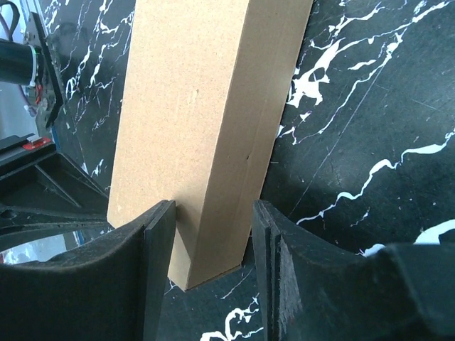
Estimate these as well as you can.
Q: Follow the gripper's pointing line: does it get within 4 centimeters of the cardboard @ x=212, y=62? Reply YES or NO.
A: NO
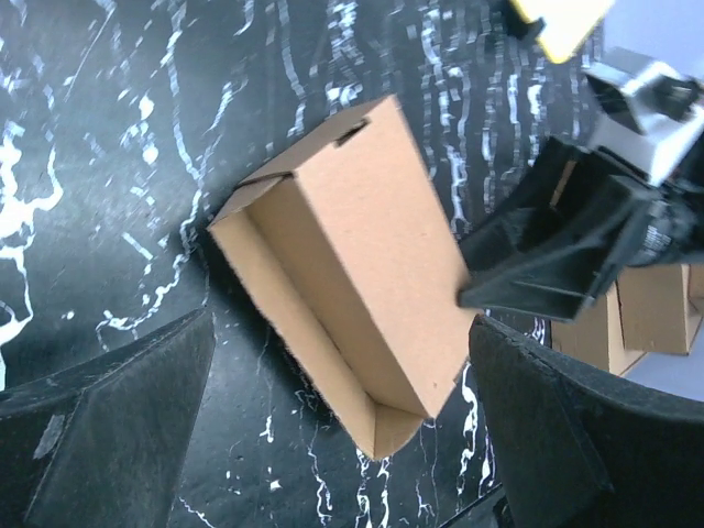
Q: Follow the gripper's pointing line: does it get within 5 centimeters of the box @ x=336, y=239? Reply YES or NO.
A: YES
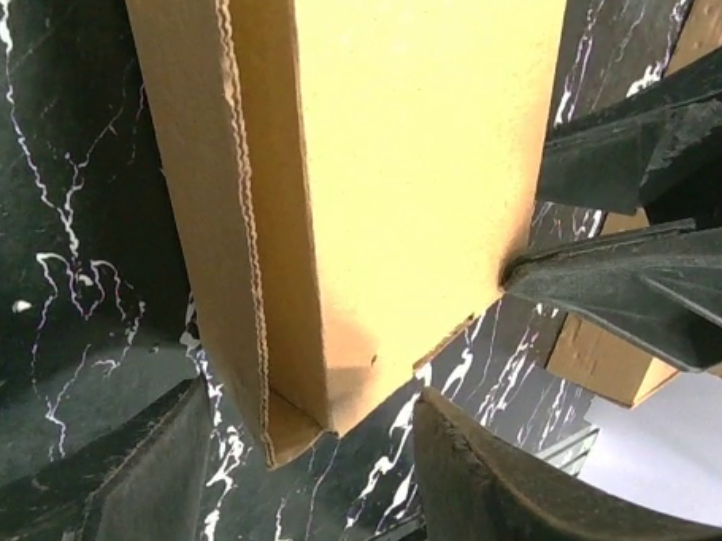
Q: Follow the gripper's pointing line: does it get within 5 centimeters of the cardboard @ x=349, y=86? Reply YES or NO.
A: NO
